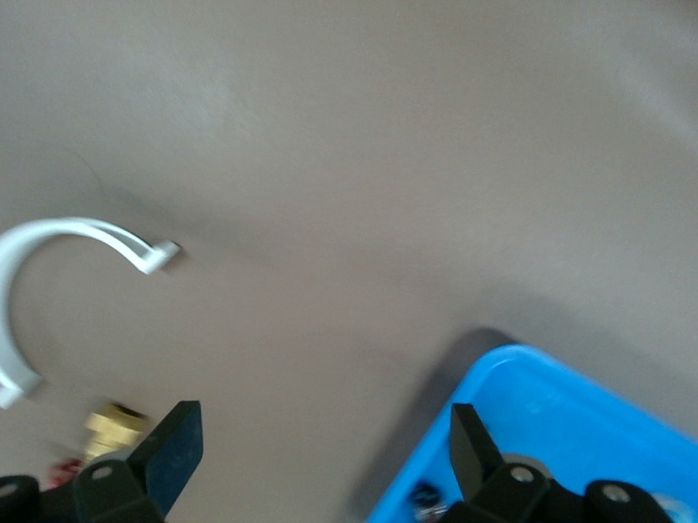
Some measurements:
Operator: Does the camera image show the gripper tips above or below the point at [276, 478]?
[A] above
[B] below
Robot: [A] above
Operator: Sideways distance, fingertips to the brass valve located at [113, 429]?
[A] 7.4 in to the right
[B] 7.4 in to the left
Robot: [B] 7.4 in to the left
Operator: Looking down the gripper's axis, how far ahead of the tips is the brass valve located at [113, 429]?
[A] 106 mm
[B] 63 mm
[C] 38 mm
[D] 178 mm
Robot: [D] 178 mm
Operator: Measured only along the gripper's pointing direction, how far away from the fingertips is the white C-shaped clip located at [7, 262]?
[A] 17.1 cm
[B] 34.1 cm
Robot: [A] 17.1 cm
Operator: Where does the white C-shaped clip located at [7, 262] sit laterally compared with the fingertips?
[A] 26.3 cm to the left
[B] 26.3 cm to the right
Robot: [A] 26.3 cm to the left
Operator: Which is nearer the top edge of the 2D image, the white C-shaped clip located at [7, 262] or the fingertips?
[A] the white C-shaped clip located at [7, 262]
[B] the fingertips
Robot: [A] the white C-shaped clip located at [7, 262]
